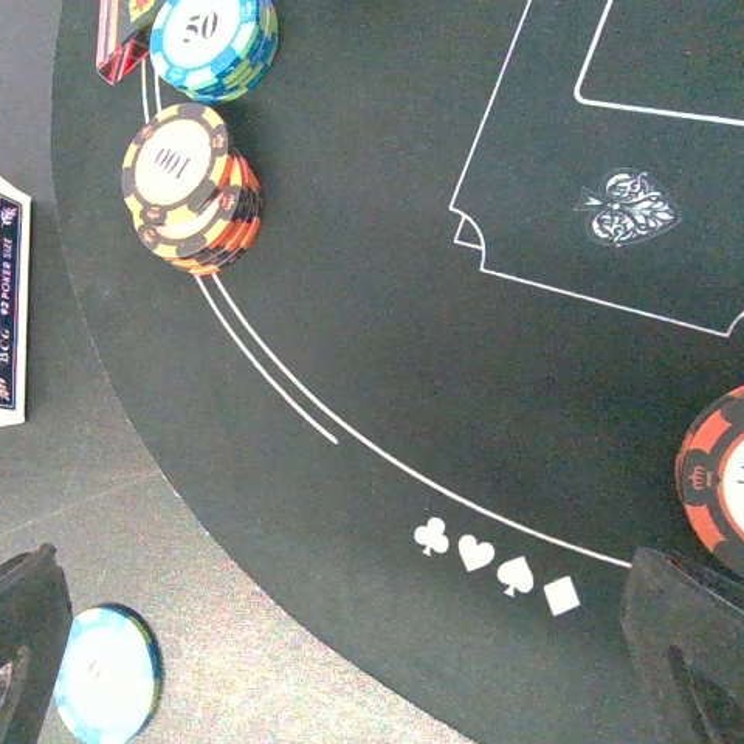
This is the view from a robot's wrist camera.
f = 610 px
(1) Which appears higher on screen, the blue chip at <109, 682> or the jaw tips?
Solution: the jaw tips
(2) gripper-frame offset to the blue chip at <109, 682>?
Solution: left: 70 mm, then down: 92 mm, then forward: 50 mm
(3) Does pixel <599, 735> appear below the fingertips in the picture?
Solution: yes
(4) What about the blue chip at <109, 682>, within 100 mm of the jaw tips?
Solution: no
